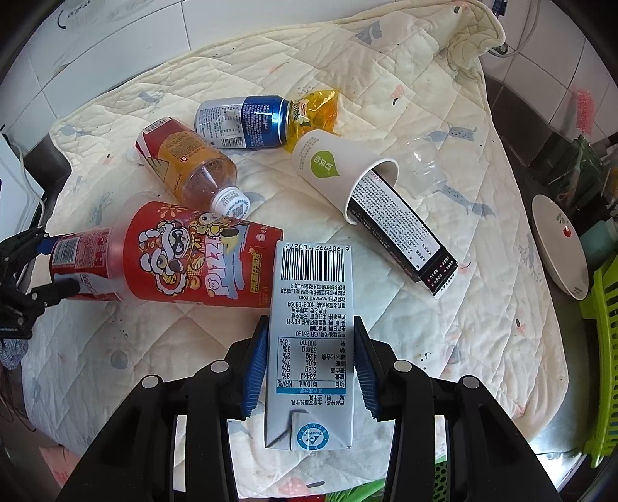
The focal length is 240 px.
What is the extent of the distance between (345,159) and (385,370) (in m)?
0.153

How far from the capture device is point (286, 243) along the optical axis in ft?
0.404

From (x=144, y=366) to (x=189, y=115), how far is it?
34.7 centimetres

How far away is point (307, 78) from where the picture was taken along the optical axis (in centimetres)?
25.9

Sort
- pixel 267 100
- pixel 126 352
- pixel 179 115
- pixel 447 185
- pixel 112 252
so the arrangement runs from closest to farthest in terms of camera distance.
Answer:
pixel 112 252, pixel 126 352, pixel 267 100, pixel 447 185, pixel 179 115

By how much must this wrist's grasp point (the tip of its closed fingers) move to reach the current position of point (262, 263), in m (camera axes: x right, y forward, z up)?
(-0.028, 0.011, 0.036)

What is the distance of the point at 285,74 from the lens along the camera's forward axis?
26.2cm

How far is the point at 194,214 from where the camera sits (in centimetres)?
14.4

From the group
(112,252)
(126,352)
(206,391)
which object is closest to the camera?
(206,391)

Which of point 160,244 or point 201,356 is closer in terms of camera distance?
point 160,244

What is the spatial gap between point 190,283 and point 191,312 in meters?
0.063

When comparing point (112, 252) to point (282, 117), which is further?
point (282, 117)

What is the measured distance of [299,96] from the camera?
0.271 m

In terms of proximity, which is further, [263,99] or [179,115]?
[179,115]

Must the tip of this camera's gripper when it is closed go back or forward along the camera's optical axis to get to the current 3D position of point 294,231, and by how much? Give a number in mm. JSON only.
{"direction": "forward", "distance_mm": 87}

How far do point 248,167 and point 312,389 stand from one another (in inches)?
9.38

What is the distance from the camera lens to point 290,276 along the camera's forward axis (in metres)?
0.117

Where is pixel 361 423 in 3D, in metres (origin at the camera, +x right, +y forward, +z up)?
(0.040, 0.148, -0.122)

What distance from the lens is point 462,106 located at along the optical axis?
23.8 cm

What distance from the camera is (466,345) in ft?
0.559

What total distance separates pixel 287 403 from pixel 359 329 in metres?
0.048

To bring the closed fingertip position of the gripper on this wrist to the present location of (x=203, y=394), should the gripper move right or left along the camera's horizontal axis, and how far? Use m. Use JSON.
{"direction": "left", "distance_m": 0.035}

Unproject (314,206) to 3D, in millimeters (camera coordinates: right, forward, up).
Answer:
(6, 229, 56)

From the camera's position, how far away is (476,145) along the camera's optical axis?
9.55 inches

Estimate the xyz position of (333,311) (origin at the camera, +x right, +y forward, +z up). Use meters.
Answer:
(0.012, 0.111, -0.023)

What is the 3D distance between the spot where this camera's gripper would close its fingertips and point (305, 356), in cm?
2.7

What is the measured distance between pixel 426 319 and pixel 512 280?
13.4cm
